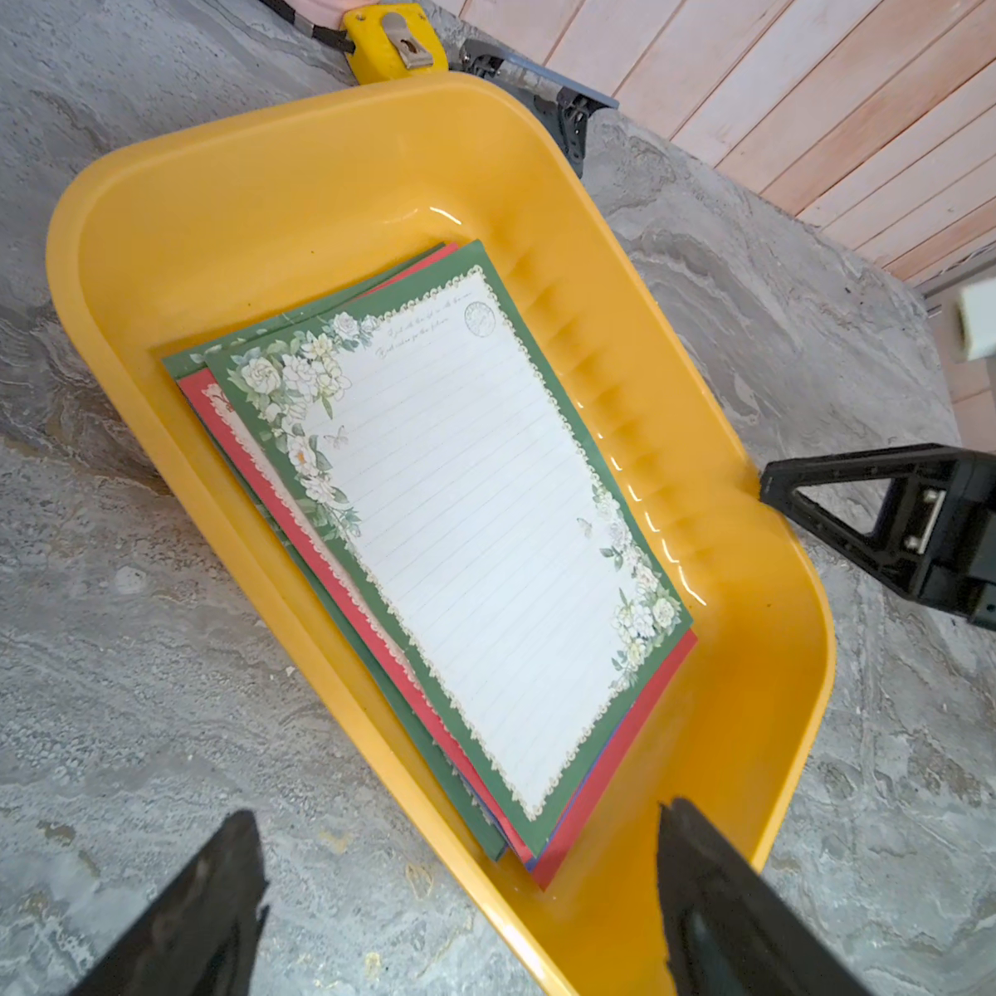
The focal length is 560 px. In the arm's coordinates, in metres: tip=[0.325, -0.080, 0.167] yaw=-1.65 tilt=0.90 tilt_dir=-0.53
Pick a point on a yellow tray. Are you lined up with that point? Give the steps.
Yellow tray: at (241, 216)
Where the gripper would land if it went straight down: (284, 761)
Gap right in the image ~ -0.043 m
Gap up in the image ~ 0.196 m
Image right, in the arm's axes = (cos(yaw), sin(yaw)) = (cos(-1.65), sin(-1.65)) = (-0.079, -0.997)
Image up, in the arm's axes = (-sin(yaw), cos(yaw)) = (0.997, -0.079)
Move = gap right * image right + gap up * image up = -0.043 * (-0.079, -0.997) + 0.196 * (0.997, -0.079) = (0.199, 0.027) m
Goal = tip + move = (0.325, -0.080) + (0.199, 0.027) = (0.524, -0.053) m
Length of the move = sqrt(0.199**2 + 0.027**2) = 0.201 m
Lined up (within 0.02 m)? 0.201 >= 0.02, so no
